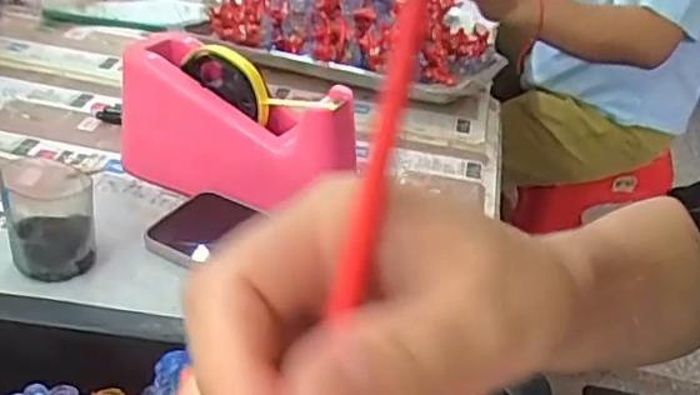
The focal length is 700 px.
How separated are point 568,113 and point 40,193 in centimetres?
87.4

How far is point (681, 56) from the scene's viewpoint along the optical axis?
1.093 metres

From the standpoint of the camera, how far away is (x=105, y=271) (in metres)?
0.490

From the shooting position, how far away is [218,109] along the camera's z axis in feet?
1.762

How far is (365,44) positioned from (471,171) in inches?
7.82

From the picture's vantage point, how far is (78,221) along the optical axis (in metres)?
0.485

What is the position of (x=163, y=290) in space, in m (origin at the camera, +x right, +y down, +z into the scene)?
(-0.125, 0.062, 0.471)

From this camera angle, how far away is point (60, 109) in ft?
2.286

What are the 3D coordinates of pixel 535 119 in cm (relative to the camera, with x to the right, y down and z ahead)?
(30.6, -12.9, 116.1)

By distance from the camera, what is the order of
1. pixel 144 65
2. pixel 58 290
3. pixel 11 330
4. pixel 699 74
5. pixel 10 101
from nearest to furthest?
pixel 11 330, pixel 58 290, pixel 144 65, pixel 10 101, pixel 699 74

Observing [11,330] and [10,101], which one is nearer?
[11,330]

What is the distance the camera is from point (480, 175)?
642 mm

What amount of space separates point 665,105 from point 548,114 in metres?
0.186

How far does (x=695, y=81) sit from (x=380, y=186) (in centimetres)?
116.6

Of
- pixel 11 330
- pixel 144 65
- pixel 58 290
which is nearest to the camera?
pixel 11 330

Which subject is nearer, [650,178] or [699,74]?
[699,74]

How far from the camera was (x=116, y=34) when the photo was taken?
0.863 m

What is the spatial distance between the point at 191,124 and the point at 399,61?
29.5cm

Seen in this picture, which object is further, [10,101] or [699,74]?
[699,74]

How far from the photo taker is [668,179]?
4.552 ft

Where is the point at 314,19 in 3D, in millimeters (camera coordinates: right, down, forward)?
(-41, -206, 813)

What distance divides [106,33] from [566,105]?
2.381 ft

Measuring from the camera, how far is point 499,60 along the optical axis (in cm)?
84.2
